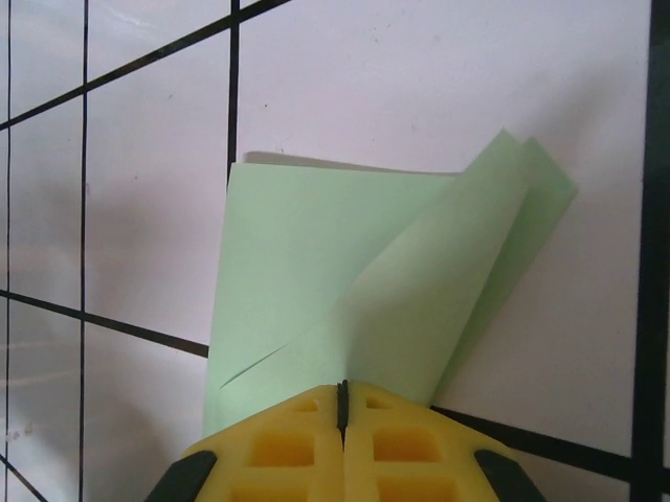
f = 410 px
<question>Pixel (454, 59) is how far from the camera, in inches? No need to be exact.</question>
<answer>Somewhere near 3 inches.</answer>
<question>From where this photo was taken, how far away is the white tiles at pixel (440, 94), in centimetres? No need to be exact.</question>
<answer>The white tiles at pixel (440, 94) sits about 8 centimetres away.</answer>
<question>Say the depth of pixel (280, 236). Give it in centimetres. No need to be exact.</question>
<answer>The camera is 11 centimetres from pixel (280, 236).</answer>
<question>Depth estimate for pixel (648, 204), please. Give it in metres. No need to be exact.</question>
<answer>0.06 metres, roughly.</answer>
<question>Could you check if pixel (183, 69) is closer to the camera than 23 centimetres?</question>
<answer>Yes.</answer>
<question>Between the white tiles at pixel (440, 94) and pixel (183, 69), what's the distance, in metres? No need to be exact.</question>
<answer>It comes to 0.09 metres.</answer>
